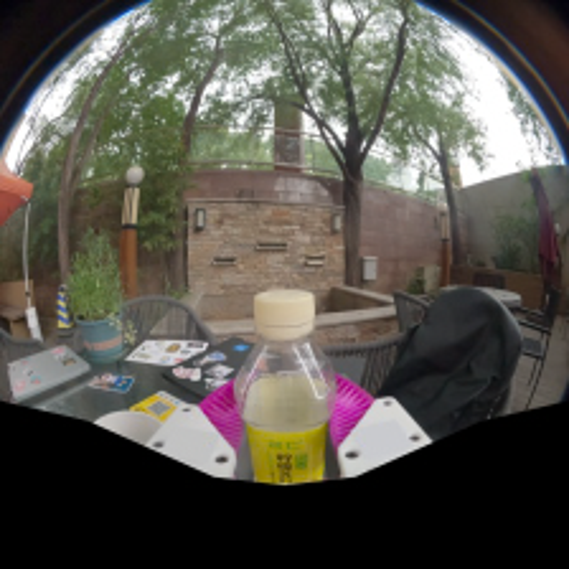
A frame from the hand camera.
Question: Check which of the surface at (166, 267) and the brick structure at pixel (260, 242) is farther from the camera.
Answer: brick structure at pixel (260, 242)

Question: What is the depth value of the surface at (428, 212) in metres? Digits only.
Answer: 4.23

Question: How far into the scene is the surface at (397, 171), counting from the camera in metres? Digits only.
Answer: 3.83

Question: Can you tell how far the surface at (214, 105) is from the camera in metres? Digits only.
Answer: 2.55

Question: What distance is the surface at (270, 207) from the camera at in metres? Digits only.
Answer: 3.28

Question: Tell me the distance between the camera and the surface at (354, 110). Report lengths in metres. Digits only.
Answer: 3.00

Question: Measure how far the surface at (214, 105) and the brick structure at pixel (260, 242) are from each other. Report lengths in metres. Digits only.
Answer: 2.50

